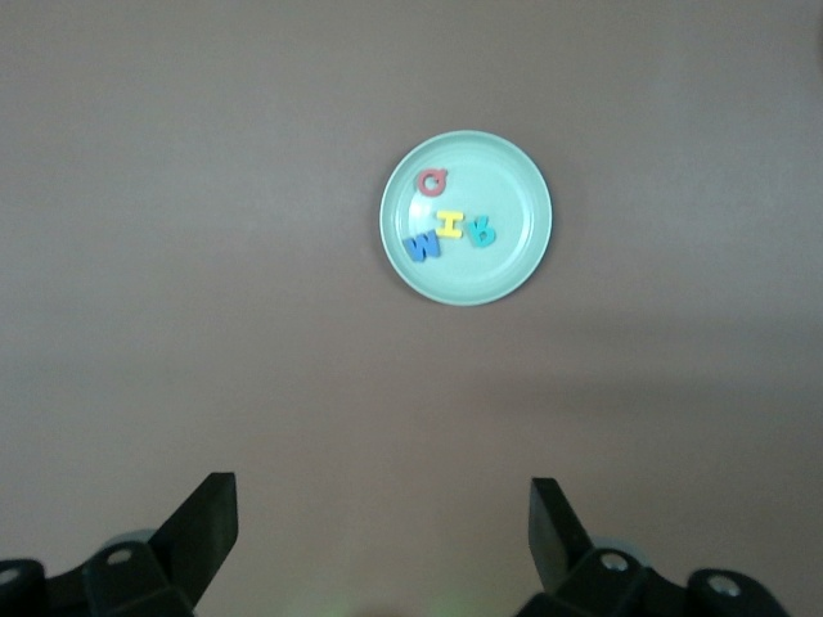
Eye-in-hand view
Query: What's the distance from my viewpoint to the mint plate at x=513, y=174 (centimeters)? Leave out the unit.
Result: 57.9
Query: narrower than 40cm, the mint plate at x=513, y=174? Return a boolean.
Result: True
